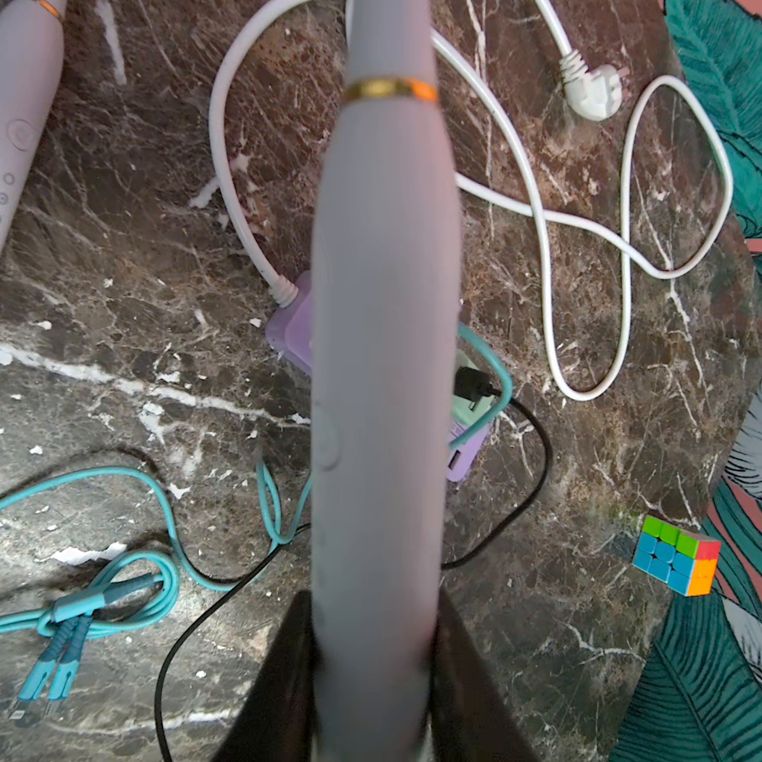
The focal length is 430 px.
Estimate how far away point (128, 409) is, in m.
0.210
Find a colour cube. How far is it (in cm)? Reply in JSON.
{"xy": [675, 554], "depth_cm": 44.8}
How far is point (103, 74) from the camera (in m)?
0.188
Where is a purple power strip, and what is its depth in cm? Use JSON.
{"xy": [290, 326], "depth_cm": 21.4}
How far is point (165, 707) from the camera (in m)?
0.237
